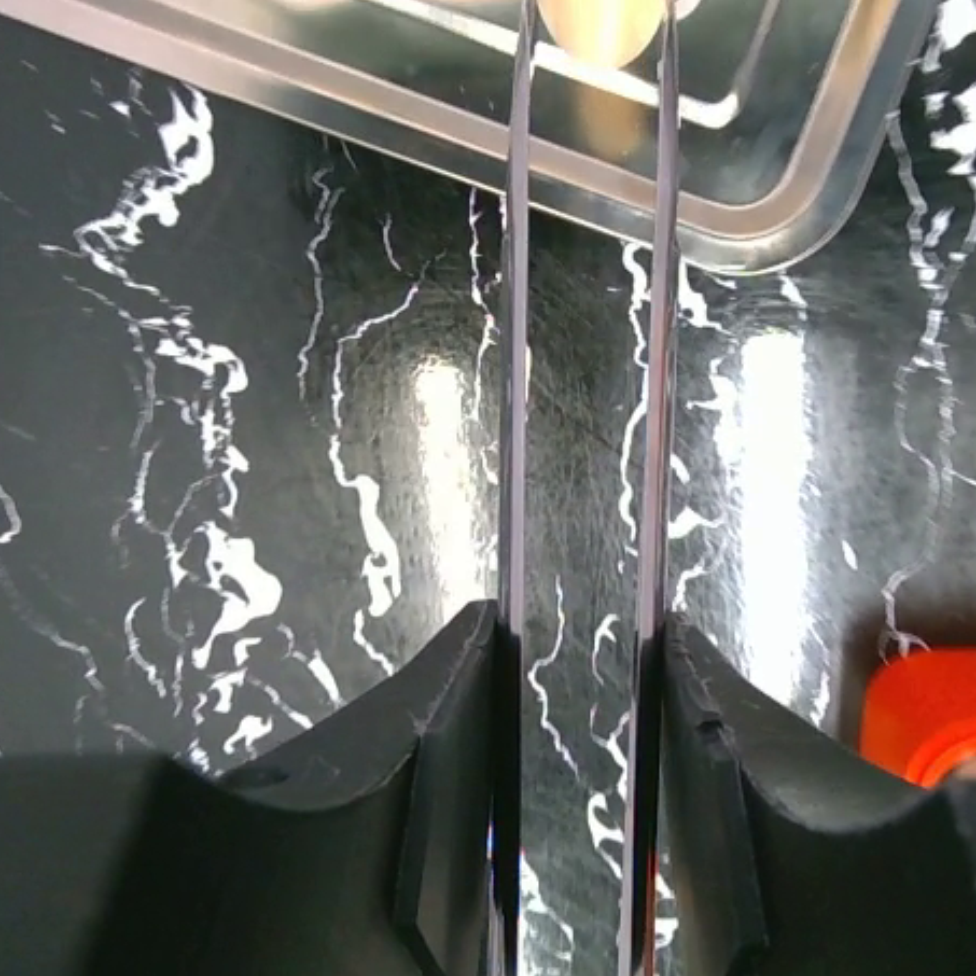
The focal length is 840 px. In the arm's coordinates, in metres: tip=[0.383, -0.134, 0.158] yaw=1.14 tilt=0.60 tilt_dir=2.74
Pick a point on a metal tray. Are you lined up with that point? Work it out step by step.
Metal tray: pixel (793, 78)
Spot straight below the gripper: (595, 461)
Error right in the picture ≈ 0.058 m
Error up in the picture ≈ 0.120 m
Picture right, in the arm's axes = (cos(yaw), sin(yaw)) = (cos(1.14), sin(1.14)) = (0.418, 0.909)
Picture up, in the arm's axes = (-sin(yaw), cos(yaw)) = (-0.909, 0.418)
Move = error right · picture right + error up · picture up = 0.058 · (0.418, 0.909) + 0.120 · (-0.909, 0.418) = (-0.085, 0.103) m
Goal = tip + move = (0.383, -0.134) + (-0.085, 0.103) = (0.298, -0.031) m
Distance to move = √((-0.085)² + 0.103²) = 0.134 m
Lined up (within 0.02 m)? 0.134 ≥ 0.02, so no
